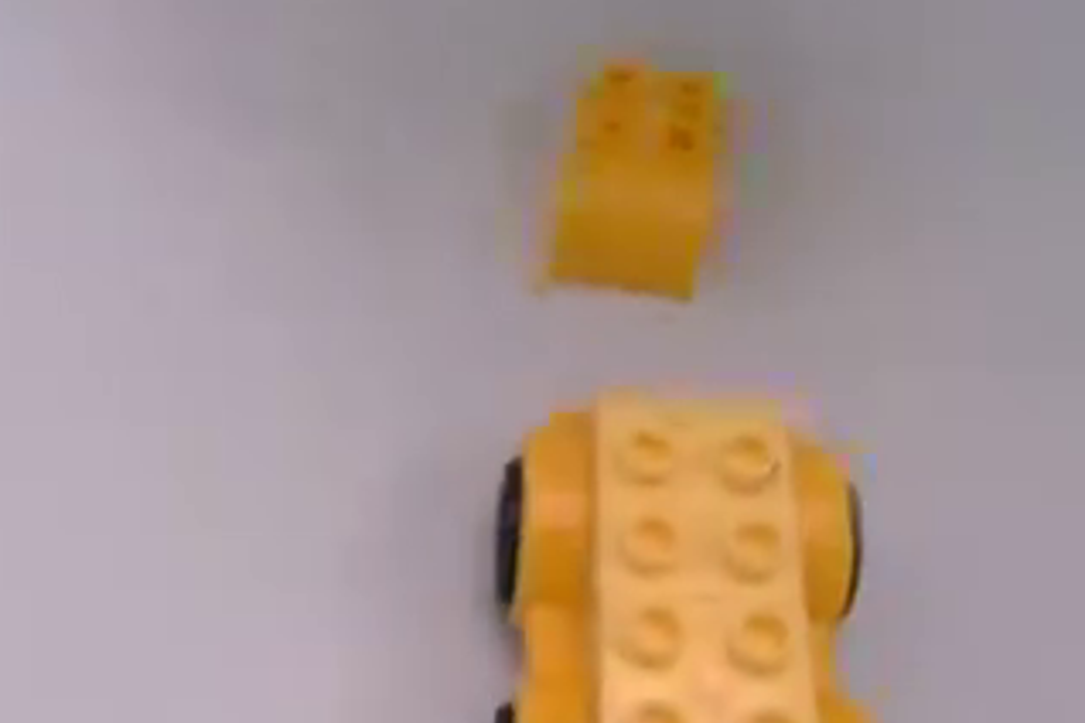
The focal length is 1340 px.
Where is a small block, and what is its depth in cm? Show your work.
Position in the image: (643, 185)
Endpoints: (623, 292), (655, 69)
Span in pixels = sqrt((655 - 623)**2 + (292 - 69)**2) = 225 px
Real span ~ 5.0 cm
Depth = focal length * real span / span in pixels = 1340 * 5.0 / 225 = 29.8 cm
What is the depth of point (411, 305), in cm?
28.6
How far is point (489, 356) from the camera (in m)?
0.279
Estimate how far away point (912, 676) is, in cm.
24.0
